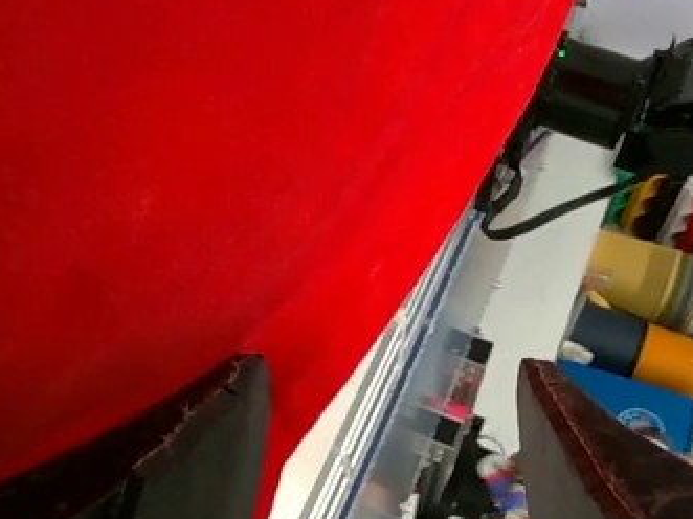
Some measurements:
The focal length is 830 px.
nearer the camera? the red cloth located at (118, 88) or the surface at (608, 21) The red cloth located at (118, 88).
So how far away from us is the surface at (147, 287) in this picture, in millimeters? Roughly 123 mm.
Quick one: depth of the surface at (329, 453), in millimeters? Roughly 324 mm.
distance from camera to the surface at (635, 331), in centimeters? Roughly 266.8 cm.
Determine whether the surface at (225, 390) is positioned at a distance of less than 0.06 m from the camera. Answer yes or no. No.
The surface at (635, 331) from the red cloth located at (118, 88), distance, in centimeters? Roughly 276.3 cm.
